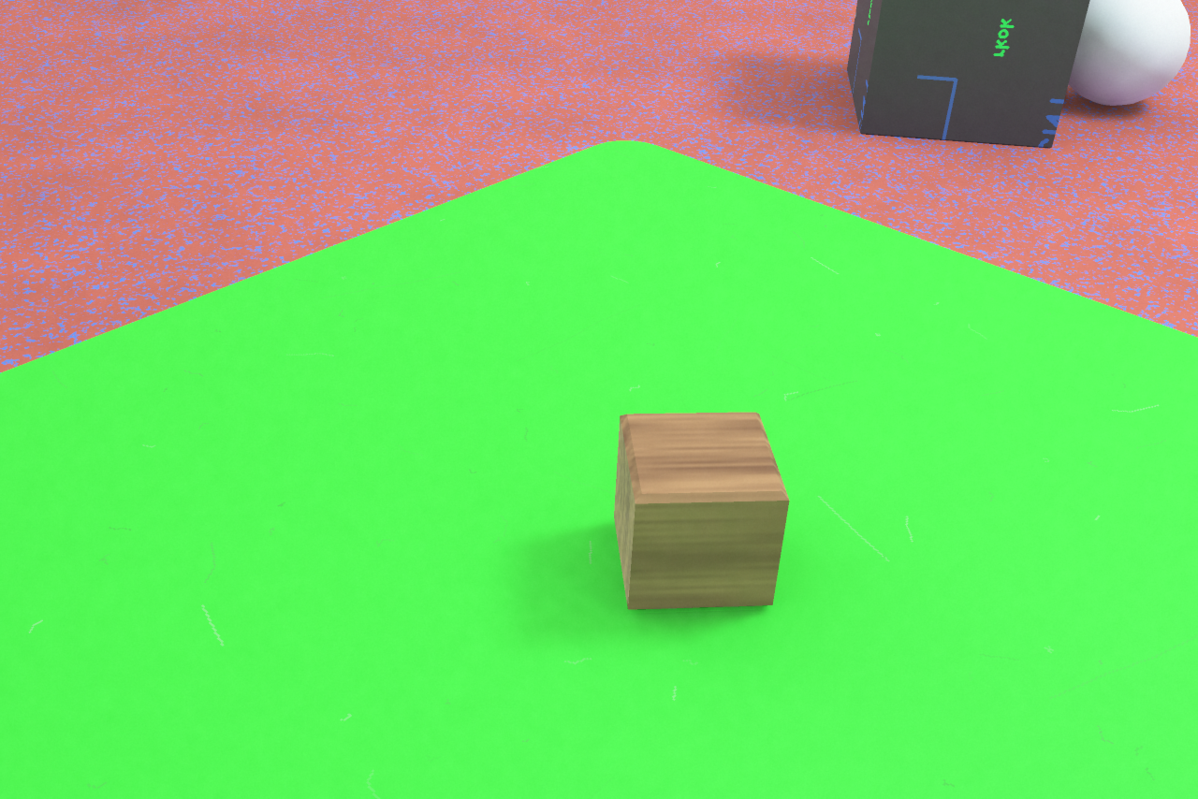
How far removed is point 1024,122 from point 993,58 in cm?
3.2

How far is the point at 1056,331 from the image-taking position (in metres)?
0.377

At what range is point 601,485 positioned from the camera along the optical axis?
302 mm

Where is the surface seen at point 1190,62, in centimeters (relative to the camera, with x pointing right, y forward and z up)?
(30.9, 62.6, 17.6)

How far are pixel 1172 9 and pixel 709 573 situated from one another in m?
0.408

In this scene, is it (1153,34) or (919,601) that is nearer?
(919,601)

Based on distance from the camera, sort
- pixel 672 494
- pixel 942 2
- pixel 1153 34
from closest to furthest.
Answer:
pixel 672 494, pixel 942 2, pixel 1153 34

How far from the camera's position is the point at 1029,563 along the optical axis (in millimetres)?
283

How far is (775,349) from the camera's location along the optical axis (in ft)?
1.184

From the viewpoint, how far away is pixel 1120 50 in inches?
20.76

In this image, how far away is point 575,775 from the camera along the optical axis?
22.6cm

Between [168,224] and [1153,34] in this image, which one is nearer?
[168,224]

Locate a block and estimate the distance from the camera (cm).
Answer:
(698, 510), 24.8 cm

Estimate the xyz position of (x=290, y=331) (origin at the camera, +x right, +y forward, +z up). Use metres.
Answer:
(-0.092, 0.359, 0.020)

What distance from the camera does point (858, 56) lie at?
1.795ft

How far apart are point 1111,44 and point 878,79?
11.3 cm

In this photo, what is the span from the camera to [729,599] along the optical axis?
0.863 ft

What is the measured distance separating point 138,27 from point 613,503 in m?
0.443
